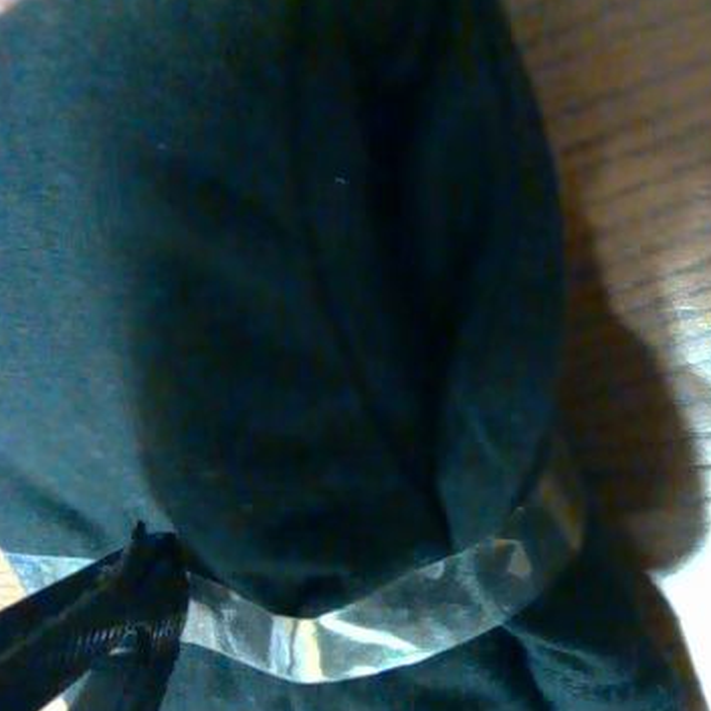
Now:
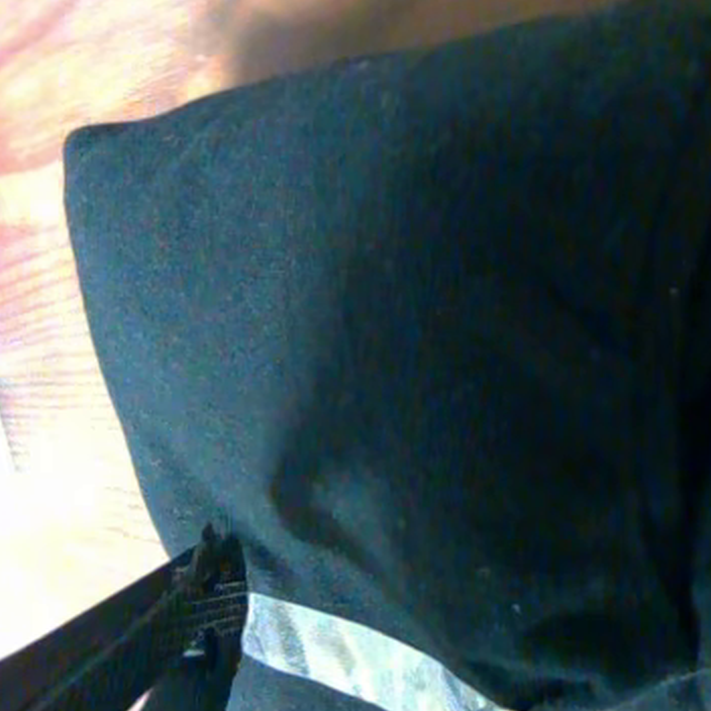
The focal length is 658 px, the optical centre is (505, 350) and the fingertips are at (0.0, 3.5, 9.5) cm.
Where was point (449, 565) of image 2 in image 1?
[182, 477]
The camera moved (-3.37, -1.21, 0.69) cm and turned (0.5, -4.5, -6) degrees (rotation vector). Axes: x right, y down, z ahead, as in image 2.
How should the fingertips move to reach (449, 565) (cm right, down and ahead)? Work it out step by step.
Same point in image 1: (182, 477)
Lens distortion: small
Without the rotation = (182, 477) rotated by (-0.5, 4.5, 6) degrees = (232, 448)
Disparity in x = 232 − 449 = -217 px
Pixels from centre = 232 − 505 = -273 px
Depth = (focal length × move right − pixels from centre × move ahead) / disparity = (658 × (-3.37) − (-273) × 0.69) / (-217) = (-2217.46 − (-188.37)) / (-217) = -2029.09 / (-217) = 9.4 cm
Right of the camera = (x − centre x) × depth / focal length = (449 − 505) × 9.4 / 658 = -0.8 cm
Down from the camera = (y − centre y) × depth / focal length = (565 − 350) × 9.4 / 658 = 3.1 cm
From the fingertips = (right, down, depth) − fingertips = (-0.8, 3.1, 9.4) − (0.0, 3.5, 9.5) = (-0.8, -0.4, -0.1) cm
Between the fingers? yes
